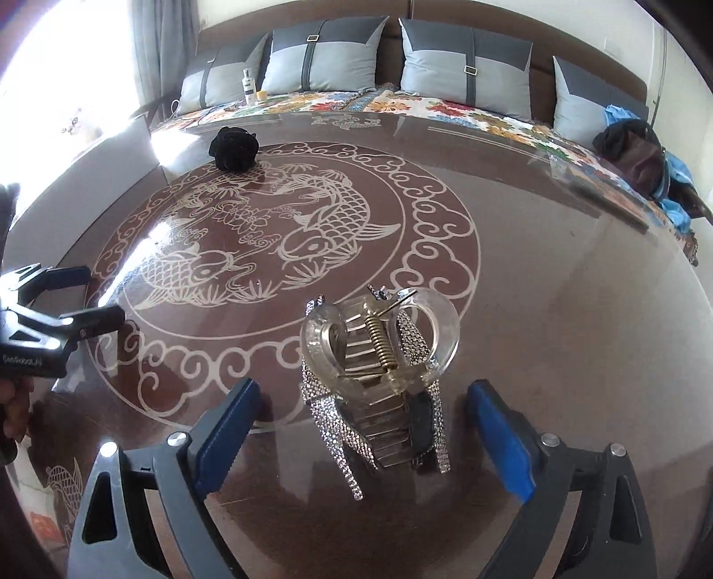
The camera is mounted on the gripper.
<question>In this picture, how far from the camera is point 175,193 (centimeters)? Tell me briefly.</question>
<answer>The photo places point 175,193 at a depth of 24.1 centimeters.</answer>
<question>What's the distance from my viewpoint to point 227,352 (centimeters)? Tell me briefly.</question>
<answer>Point 227,352 is at a depth of 12.8 centimeters.</answer>
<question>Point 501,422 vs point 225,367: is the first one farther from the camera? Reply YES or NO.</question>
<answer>NO</answer>
